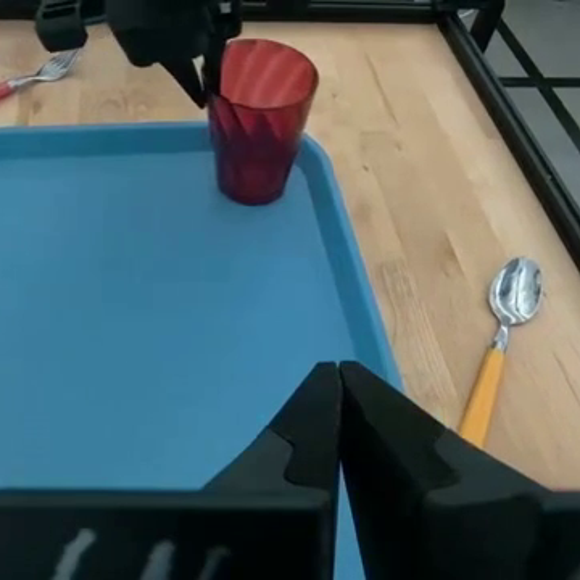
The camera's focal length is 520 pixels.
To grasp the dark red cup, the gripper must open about 7.1 cm.
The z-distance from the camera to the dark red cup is 36.8 cm.
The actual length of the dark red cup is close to 12.8 cm.
